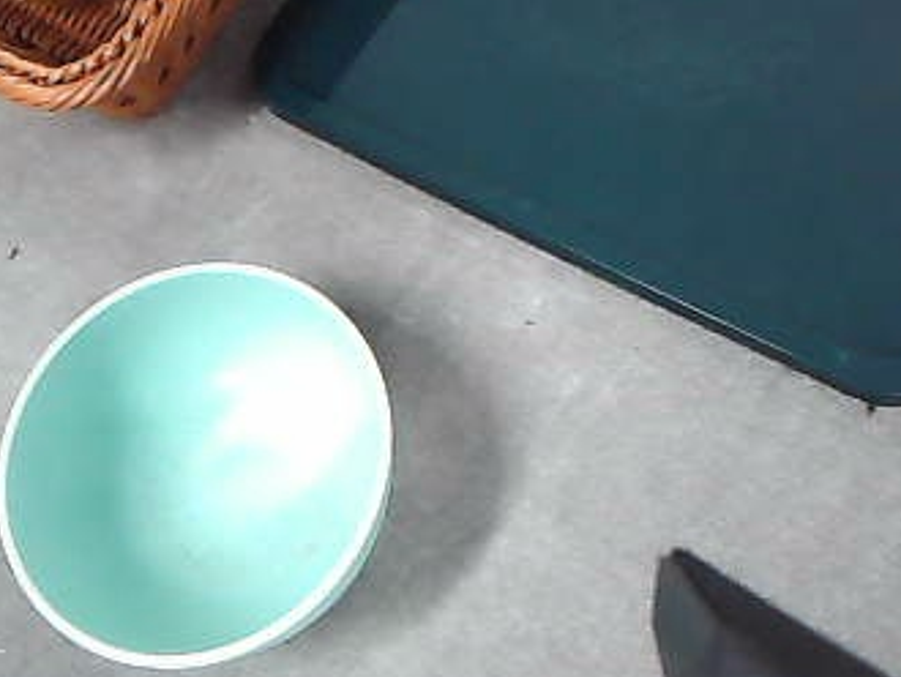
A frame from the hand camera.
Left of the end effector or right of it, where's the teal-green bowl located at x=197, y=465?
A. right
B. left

B

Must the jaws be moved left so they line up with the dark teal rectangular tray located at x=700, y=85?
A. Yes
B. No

B

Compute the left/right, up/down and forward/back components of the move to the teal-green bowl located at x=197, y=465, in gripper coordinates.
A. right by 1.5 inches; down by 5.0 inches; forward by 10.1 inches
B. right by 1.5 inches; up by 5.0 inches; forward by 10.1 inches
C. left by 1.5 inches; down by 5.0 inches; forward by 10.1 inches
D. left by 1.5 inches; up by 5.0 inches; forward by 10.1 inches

C

